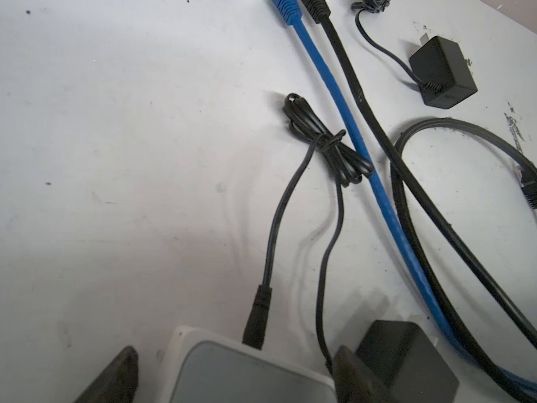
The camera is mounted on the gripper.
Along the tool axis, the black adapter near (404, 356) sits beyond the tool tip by 14 millimetres.
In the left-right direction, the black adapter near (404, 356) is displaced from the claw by 77 millimetres to the right.
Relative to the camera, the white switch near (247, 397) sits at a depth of 83 millimetres.
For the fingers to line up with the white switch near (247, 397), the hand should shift 5 millimetres to the right.
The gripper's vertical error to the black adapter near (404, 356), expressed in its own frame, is 20 millimetres down.
